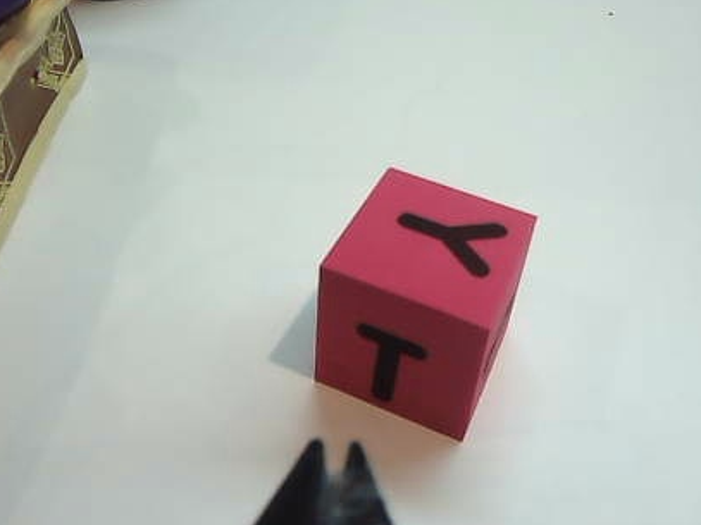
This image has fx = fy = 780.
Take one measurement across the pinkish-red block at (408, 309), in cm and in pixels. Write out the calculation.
True size: about 6.8 cm
Opposite edges: (373, 402), (454, 190)
Apparent size = sqrt((454 - 373)^2 + (402 - 190)^2) = 227 px
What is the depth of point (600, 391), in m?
0.25
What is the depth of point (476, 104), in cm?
37.7
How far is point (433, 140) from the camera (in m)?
0.35
